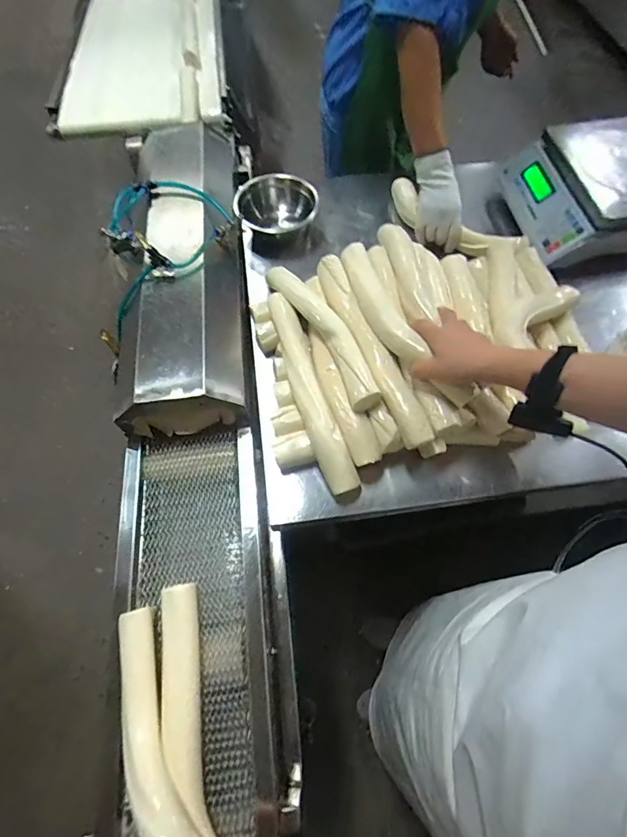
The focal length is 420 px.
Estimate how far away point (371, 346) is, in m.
0.65
